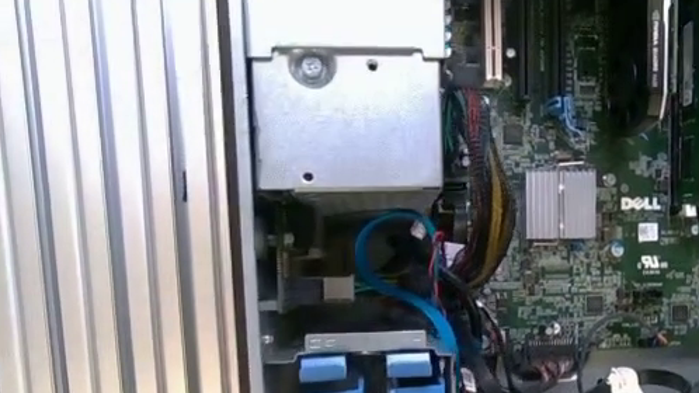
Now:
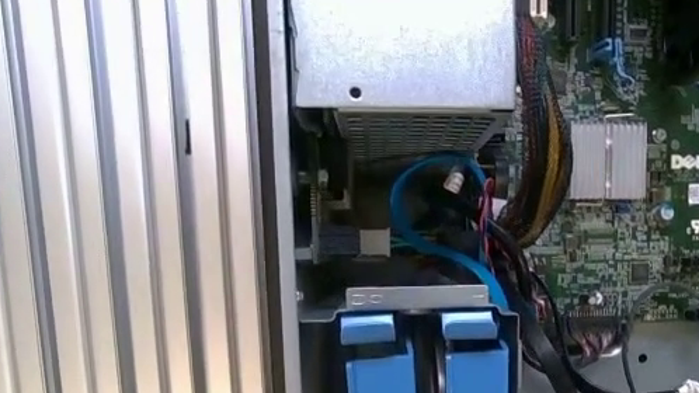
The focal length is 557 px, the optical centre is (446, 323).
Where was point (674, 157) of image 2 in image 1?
[624, 200]
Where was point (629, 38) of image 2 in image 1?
[579, 94]
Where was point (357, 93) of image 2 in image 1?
[309, 177]
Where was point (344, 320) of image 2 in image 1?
[303, 361]
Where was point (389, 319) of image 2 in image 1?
[341, 360]
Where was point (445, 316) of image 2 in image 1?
[389, 357]
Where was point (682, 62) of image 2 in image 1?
[622, 118]
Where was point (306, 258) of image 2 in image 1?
[272, 309]
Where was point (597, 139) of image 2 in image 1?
[551, 185]
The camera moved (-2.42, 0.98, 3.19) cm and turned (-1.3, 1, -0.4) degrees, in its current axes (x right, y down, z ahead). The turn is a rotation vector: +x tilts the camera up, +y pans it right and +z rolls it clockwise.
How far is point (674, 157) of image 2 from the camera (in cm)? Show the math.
Match in image 1: (624, 200)
Lens distortion: small
Without the rotation = (624, 200) rotated by (1.3, -1, 0.4) degrees = (615, 189)
Disparity in x = 615 - 674 = -59 px
Pixels from centre = 615 - 446 = 169 px
Depth = (focal length * move right - pixels from centre * move ahead) / disparity = (557 * (-2.42) - 169 * 3.19) / (-59) = (-1347.94 - 539.11) / (-59) = -1887.05 / (-59) = 32.0 cm
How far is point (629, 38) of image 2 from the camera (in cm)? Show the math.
Match in image 1: (579, 94)
Lens distortion: small
Without the rotation = (579, 94) rotated by (1.3, -1, 0.4) degrees = (572, 81)
Disparity in x = 572 - 629 = -57 px
Pixels from centre = 572 - 446 = 126 px
Depth = (focal length * move right - pixels from centre * move ahead) / disparity = (557 * (-2.42) - 126 * 3.19) / (-57) = (-1347.94 - 401.94) / (-57) = -1749.88 / (-57) = 30.7 cm
